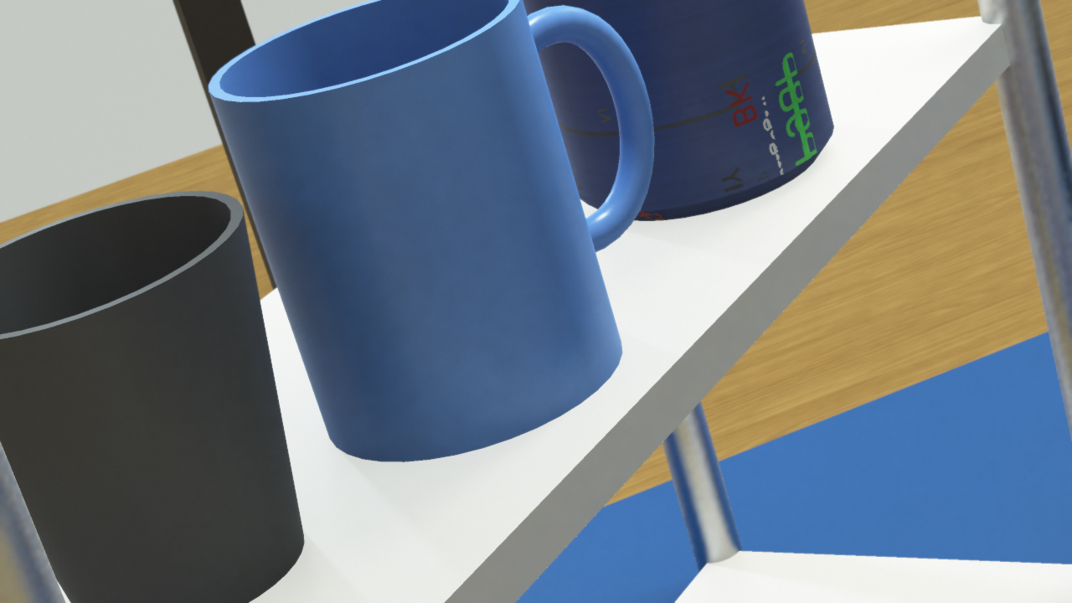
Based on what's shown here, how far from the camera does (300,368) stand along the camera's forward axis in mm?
668

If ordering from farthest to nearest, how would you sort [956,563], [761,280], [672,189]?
[956,563] > [672,189] > [761,280]

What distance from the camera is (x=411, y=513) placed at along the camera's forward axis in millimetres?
556

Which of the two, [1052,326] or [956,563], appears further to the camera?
[956,563]

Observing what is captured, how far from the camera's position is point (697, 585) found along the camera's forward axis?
3.125 feet

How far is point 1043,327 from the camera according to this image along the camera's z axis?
315.1 cm

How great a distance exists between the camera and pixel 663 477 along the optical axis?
305.1cm

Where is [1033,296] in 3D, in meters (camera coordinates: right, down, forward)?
(0.717, -0.008, 3.256)

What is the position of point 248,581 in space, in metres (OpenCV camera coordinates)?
(-0.068, 0.066, 0.534)

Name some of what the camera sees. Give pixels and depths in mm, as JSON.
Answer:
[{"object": "mug", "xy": [434, 216], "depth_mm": 558}]

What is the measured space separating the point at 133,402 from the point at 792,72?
0.869 feet

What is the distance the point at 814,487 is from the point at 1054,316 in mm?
233

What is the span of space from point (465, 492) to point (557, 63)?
0.586ft

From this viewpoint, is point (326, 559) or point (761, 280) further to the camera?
point (761, 280)

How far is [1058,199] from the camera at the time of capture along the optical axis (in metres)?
0.81

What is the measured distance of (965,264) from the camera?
3.43 metres

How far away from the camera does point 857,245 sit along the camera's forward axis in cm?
361.7

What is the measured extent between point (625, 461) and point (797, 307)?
9.531 feet
